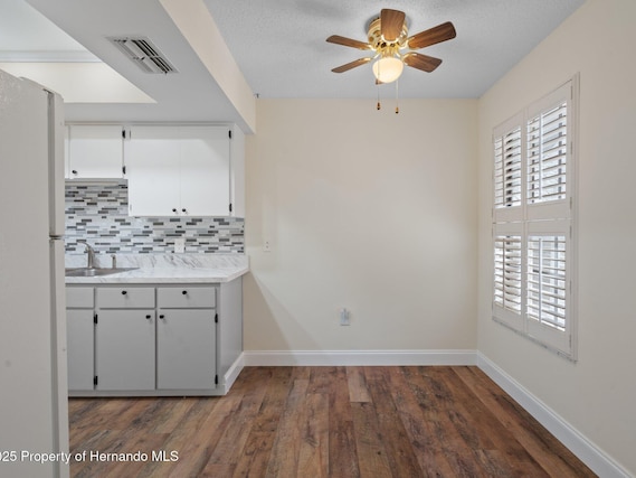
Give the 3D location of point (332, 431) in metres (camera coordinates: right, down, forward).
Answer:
(0.10, 1.22, 2.23)

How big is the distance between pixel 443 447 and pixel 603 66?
2255 millimetres

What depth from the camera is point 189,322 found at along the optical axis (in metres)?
2.70

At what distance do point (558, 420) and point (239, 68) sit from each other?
3258mm

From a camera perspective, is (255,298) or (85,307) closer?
(85,307)

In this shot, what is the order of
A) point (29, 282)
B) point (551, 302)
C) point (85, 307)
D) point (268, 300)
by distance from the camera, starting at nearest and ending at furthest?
1. point (29, 282)
2. point (551, 302)
3. point (85, 307)
4. point (268, 300)

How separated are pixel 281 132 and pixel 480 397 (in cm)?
282

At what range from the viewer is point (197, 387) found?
8.90 feet

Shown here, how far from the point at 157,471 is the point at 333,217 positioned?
226cm

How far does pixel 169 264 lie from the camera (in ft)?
11.0

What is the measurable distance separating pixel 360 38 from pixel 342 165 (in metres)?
1.20

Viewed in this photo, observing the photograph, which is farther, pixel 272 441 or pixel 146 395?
pixel 146 395

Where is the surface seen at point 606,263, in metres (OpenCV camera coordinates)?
(1.46, 0.12, 1.72)

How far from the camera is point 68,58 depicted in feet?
8.64

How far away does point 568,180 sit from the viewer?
1979mm

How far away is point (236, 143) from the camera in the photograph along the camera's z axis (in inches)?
123

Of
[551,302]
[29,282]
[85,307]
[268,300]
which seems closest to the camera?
[29,282]

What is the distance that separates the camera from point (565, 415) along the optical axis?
6.75ft

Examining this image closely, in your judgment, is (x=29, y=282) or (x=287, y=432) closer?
(x=29, y=282)

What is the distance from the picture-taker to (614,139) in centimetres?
168

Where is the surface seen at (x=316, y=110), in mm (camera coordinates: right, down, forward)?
(-6, -1214, 3337)

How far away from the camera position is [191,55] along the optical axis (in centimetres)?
193

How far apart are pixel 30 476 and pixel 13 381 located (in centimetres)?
28
